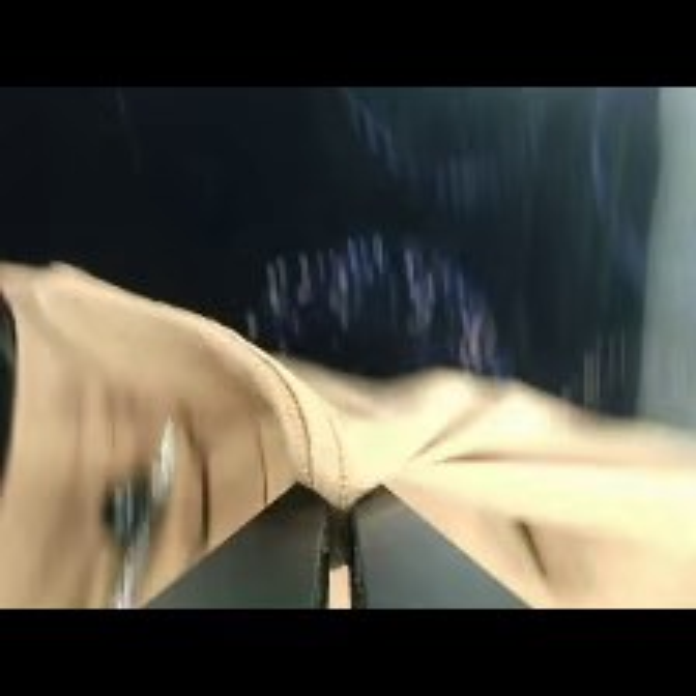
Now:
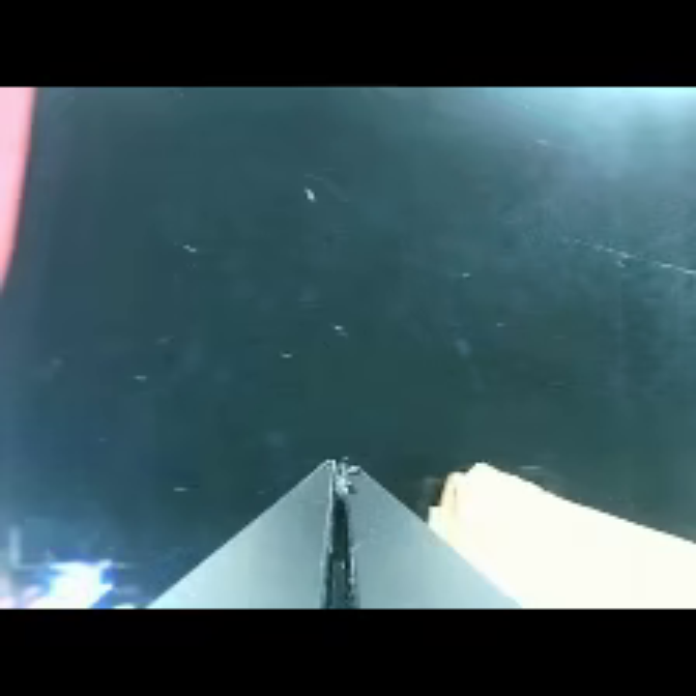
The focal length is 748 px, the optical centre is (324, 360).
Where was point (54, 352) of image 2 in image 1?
out of view
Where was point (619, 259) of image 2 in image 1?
out of view
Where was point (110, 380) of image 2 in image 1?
out of view
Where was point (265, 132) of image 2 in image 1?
out of view
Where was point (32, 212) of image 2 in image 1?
out of view
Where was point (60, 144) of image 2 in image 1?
out of view
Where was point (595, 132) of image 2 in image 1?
out of view
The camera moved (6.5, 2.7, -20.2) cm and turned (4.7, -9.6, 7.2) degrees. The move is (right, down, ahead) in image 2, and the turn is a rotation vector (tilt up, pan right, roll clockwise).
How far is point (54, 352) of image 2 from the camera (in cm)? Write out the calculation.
Match in image 1: out of view, so can't triangulate
Estimated depth: about 44.7 cm
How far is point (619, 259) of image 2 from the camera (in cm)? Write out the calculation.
Match in image 1: out of view, so can't triangulate
Estimated depth: about 62.7 cm
